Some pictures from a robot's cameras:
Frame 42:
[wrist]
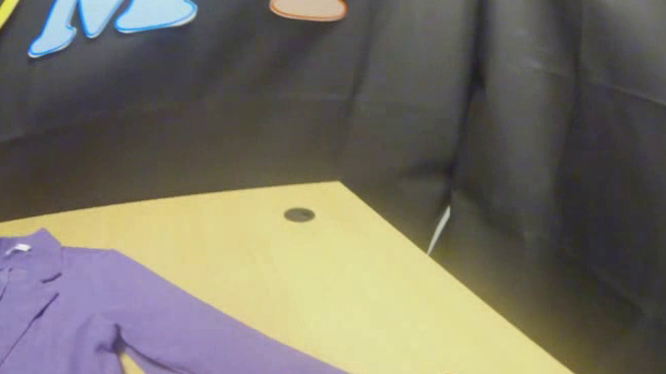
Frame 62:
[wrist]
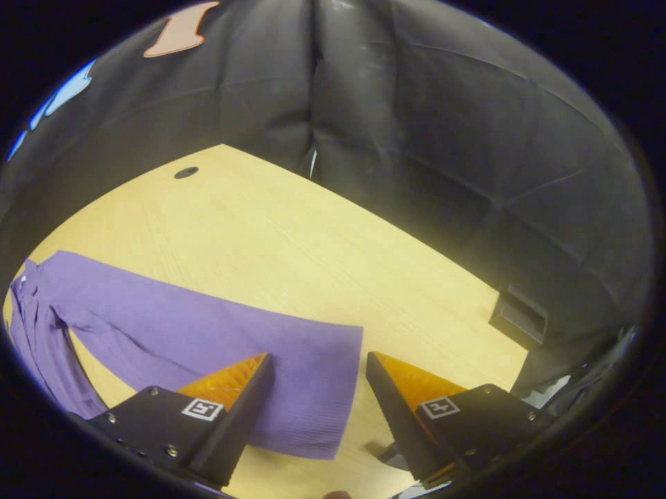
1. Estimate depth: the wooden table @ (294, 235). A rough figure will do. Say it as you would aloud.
Twenty-four centimetres
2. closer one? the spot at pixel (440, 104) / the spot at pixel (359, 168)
The spot at pixel (440, 104)
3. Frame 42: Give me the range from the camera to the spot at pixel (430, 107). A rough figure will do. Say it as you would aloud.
Sixty-five centimetres
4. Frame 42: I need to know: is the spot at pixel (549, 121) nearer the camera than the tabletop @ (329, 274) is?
No
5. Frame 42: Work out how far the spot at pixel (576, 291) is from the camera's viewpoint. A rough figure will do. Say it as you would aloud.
Forty-five centimetres
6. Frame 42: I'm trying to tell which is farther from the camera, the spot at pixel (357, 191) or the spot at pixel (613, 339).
The spot at pixel (357, 191)
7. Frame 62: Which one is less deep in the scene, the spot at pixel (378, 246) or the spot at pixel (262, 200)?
The spot at pixel (378, 246)
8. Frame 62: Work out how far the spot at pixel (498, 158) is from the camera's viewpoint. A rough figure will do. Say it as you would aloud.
Thirty-two centimetres
